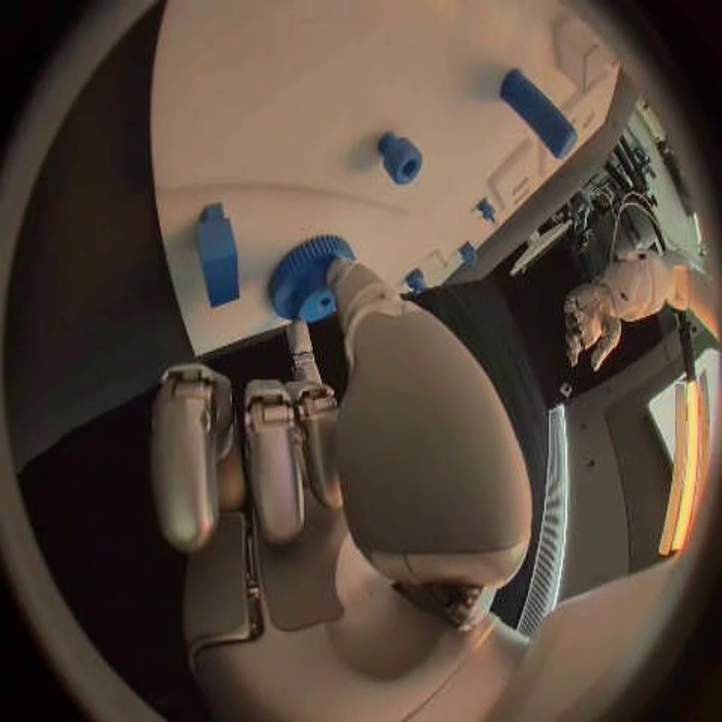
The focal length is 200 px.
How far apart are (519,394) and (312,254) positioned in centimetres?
188.9

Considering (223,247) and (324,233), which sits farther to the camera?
(324,233)

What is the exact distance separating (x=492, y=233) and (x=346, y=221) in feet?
0.974

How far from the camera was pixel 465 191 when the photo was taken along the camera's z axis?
0.132m

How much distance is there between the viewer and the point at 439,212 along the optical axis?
14.5cm

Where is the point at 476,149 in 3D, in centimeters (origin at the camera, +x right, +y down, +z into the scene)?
(7.7, -10.8, 9.1)

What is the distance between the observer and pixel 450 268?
0.961 ft

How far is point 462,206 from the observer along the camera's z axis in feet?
0.495

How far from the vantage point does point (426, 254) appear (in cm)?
20.3

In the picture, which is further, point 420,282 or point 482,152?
point 420,282

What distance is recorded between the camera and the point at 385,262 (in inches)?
6.80

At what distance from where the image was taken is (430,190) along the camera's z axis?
114 mm

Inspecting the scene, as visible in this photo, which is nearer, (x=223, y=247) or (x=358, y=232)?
(x=223, y=247)

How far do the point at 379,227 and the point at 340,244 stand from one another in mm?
33

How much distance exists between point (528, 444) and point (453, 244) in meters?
1.667

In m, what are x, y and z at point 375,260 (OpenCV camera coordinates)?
(0.016, -0.065, 0.161)

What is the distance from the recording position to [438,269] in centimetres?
26.6

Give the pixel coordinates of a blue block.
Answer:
[217, 253]
